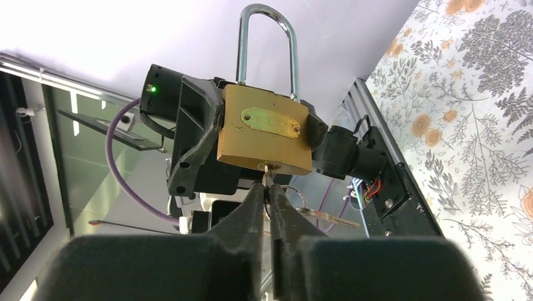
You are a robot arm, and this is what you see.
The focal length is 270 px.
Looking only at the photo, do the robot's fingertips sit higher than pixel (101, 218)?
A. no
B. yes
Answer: B.
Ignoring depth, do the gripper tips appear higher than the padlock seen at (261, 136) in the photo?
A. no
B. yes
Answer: A.
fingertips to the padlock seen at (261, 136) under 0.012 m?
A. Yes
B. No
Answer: B.
